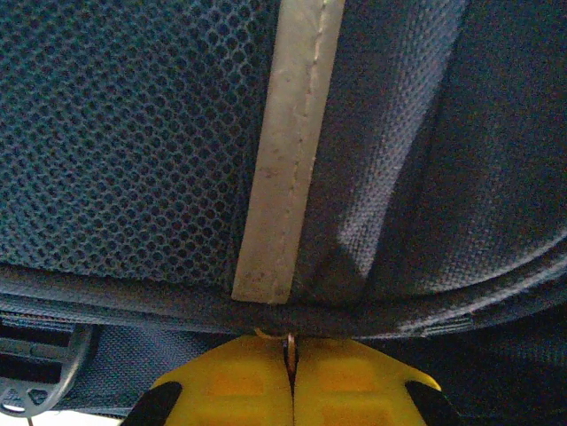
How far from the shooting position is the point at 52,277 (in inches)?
3.33

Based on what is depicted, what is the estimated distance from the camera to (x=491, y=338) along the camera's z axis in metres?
0.101

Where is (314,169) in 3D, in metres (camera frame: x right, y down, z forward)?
(0.007, -0.010, 0.075)

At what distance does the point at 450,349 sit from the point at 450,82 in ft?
0.251

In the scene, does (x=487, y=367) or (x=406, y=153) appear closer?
(x=406, y=153)

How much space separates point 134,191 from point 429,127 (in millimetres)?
68

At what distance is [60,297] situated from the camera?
8.4 cm

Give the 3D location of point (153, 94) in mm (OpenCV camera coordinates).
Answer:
(-28, -26, 74)

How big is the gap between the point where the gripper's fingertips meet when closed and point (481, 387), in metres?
0.061

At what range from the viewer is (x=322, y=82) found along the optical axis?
0.070 metres

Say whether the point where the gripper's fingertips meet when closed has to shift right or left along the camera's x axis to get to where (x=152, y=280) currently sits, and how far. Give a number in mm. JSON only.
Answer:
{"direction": "left", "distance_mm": 34}

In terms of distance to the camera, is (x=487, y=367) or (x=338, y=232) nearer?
(x=338, y=232)

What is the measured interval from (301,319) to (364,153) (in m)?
0.039

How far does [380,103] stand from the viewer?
7.1cm

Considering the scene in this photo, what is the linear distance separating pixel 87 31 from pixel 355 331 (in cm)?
8.4

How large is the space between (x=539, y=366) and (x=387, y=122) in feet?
0.281

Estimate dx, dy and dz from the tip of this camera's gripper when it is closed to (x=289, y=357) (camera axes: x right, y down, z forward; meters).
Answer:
(-0.001, -0.005, -0.019)

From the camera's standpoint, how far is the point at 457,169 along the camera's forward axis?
7.8cm

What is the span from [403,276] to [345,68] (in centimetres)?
4.8

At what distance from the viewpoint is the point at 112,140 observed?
77 mm

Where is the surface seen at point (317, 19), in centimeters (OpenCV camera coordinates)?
(0.6, -3.7, 6.5)

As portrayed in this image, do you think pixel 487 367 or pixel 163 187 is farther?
pixel 487 367

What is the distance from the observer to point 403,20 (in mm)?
66

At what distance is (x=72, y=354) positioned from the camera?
0.106 metres
